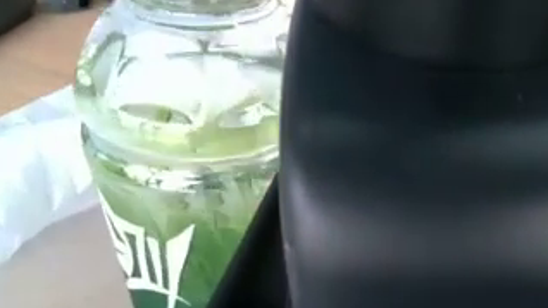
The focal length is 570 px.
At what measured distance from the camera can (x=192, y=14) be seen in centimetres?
10.9

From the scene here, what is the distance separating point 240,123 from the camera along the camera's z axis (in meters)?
0.116

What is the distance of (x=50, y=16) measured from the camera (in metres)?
0.609

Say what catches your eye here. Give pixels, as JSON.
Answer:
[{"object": "green bottle", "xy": [176, 197]}, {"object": "black bottle", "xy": [479, 214]}]

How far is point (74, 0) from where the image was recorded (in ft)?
2.009

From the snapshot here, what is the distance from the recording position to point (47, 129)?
0.204 meters

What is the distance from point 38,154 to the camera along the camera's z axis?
0.637 ft

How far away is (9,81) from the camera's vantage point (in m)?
0.509

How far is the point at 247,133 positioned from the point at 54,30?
0.522m

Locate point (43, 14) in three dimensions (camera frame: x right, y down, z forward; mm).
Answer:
(-223, -138, 612)

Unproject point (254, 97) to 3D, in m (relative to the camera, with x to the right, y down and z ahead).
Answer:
(-0.003, -0.011, 0.115)

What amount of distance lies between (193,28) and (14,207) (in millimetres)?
100

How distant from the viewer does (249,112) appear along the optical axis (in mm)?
116
